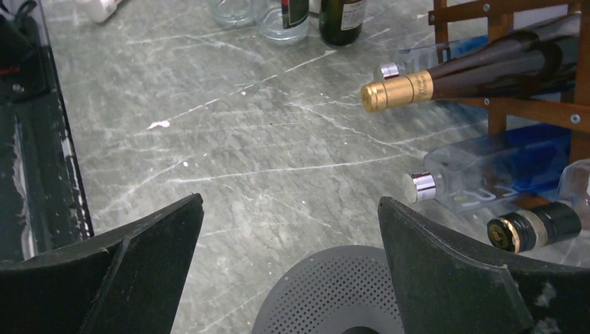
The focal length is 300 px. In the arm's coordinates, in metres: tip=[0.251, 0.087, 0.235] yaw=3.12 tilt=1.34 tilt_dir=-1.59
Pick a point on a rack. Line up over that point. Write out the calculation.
Rack: pixel (566, 114)
Spot straight below the gripper: (296, 260)
Gap right in the image ~ 0.243 m
Gap up in the image ~ 0.113 m
Image right, in the arm's axes = (cos(yaw), sin(yaw)) = (cos(3.12), sin(3.12)) = (-1.000, 0.022)
Image up, in the arm's axes = (-sin(yaw), cos(yaw)) = (-0.022, -1.000)
Move = gap right * image right + gap up * image up = 0.243 * (-1.000, 0.022) + 0.113 * (-0.022, -1.000) = (-0.245, -0.108) m
Target = tip + move = (0.251, 0.087) + (-0.245, -0.108) = (0.006, -0.021) m
Distance to move = sqrt((-0.245)**2 + (-0.108)**2) = 0.268 m
Already lined up (within 0.02 m)? 0.268 >= 0.02, so no
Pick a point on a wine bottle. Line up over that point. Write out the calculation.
Wine bottle: pixel (521, 66)
Spot straight below the gripper: (296, 260)
Gap right in the image ~ 0.211 m
Gap up in the image ~ 0.160 m
Image right, in the arm's axes = (cos(yaw), sin(yaw)) = (cos(3.12), sin(3.12)) = (-1.000, 0.022)
Image up, in the arm's axes = (-sin(yaw), cos(yaw)) = (-0.022, -1.000)
Move = gap right * image right + gap up * image up = 0.211 * (-1.000, 0.022) + 0.160 * (-0.022, -1.000) = (-0.215, -0.155) m
Target = tip + move = (0.251, 0.087) + (-0.215, -0.155) = (0.036, -0.068) m
Distance to move = sqrt((-0.215)**2 + (-0.155)**2) = 0.265 m
Already lined up (within 0.02 m)? 0.265 >= 0.02, so no
